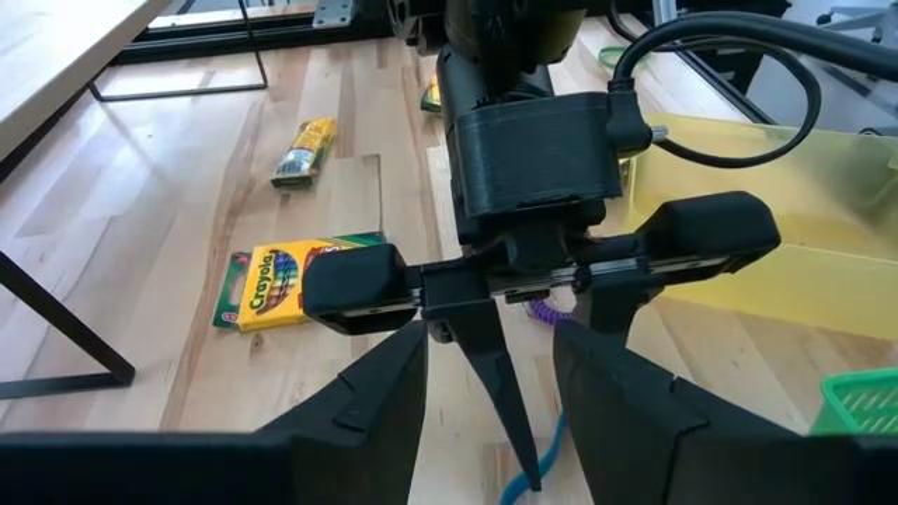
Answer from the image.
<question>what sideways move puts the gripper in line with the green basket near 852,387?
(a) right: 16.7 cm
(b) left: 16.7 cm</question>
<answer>(a)</answer>
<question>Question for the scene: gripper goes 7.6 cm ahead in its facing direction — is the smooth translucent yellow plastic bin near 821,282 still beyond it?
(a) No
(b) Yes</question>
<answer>(b)</answer>
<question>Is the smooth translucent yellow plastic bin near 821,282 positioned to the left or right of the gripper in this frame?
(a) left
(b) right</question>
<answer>(b)</answer>
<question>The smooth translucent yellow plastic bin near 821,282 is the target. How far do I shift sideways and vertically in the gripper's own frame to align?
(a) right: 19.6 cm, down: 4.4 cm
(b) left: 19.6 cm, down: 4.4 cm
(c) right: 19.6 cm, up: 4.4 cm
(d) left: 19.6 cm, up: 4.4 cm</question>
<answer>(a)</answer>
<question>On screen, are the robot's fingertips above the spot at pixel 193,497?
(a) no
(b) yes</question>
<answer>(b)</answer>
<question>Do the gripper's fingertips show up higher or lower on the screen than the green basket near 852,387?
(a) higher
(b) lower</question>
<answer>(a)</answer>
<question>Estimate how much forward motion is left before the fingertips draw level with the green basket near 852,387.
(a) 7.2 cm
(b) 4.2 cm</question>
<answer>(a)</answer>
